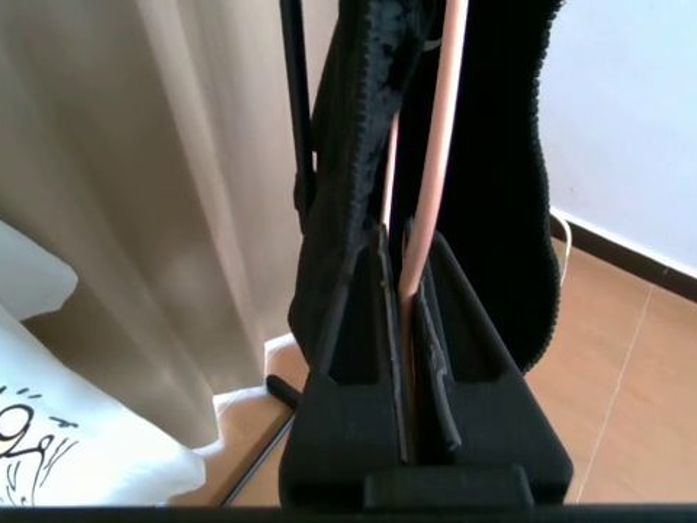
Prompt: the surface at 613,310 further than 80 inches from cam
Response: no

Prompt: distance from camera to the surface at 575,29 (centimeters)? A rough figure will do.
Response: approximately 119 centimeters

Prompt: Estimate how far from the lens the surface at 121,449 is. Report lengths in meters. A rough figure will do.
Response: approximately 0.57 meters

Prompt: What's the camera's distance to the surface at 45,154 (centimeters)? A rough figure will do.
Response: approximately 47 centimeters

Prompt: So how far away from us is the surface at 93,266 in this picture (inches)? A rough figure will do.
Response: approximately 23 inches

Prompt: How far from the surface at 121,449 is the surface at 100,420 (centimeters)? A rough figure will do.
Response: approximately 8 centimeters

